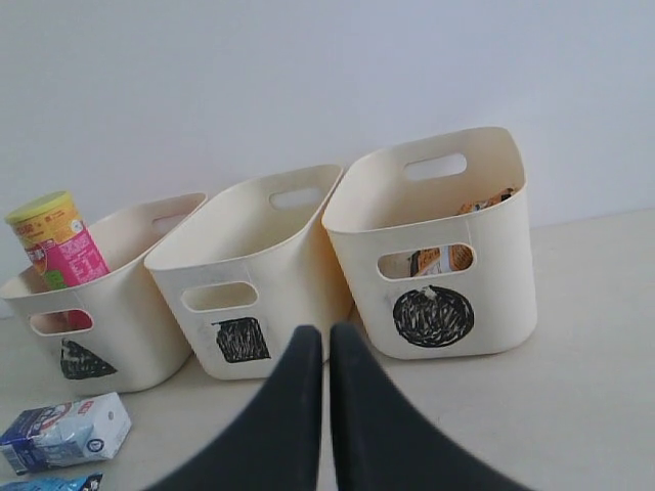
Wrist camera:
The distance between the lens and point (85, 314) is fifty-four centimetres.
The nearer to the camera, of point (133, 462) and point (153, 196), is point (133, 462).
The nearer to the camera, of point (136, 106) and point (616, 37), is point (616, 37).
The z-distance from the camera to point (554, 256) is fifty-seven centimetres.
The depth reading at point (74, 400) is fifty-eight centimetres.
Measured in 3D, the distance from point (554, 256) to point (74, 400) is fifty-seven centimetres.
